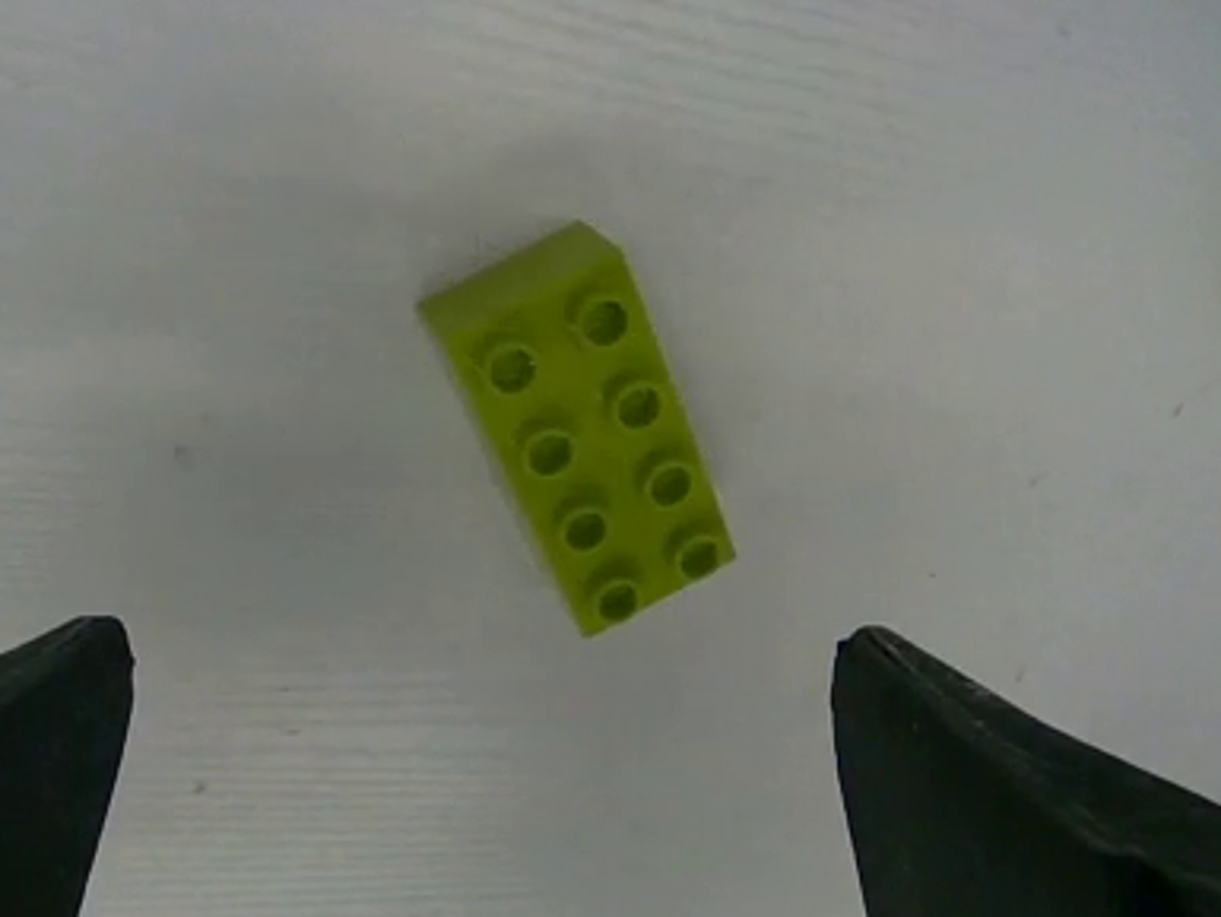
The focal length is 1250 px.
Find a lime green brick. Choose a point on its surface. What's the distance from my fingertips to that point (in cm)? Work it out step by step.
Where the fingertips would meet: at (470, 649), depth ≈ 14.9 cm
Lime green brick: at (547, 337), depth ≈ 19.3 cm
Ahead = object depth - fingertip depth = 19.3 - 14.9 = 4.4 cm
Right of the fingertips ≈ 1.0 cm
Down from the fingertips ≈ -4.3 cm
Straight-line distance = √(ahead² + right² + down²) = √(4.4² + 1.0² + (-4.3)²) = 6.2 cm
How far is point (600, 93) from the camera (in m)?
0.196
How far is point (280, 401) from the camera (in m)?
0.203
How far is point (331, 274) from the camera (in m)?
0.196
